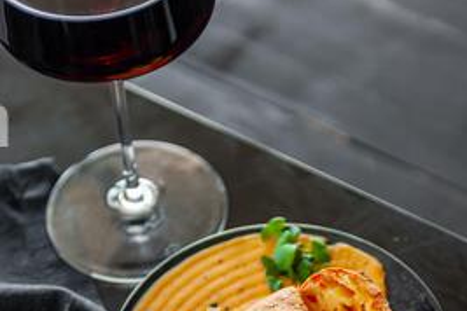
<question>Determine the physical width of the green herb garnish. Report lengths in inches. Use a full sentence.</question>
<answer>Edge to edge, the green herb garnish spans 1.3 inches.</answer>
<question>How far is the potato puree swirl from where the picture was taken in inches? Use a full sentence.</question>
<answer>The distance from the camera to the potato puree swirl comes out to 39.6 inches.</answer>
<question>Estimate the distance from the camera to the green herb garnish. Report lengths in inches. Use a full sentence.</question>
<answer>From where the picture was taken, the green herb garnish is about 39.1 inches away.</answer>
<question>I'm wondering how far the potato puree swirl at [191, 301] is from the green herb garnish at [292, 254]. Report lengths in inches. Use a full sentence.</question>
<answer>Going straight from the green herb garnish at [292, 254] to the potato puree swirl at [191, 301] covers 2.2 inches.</answer>
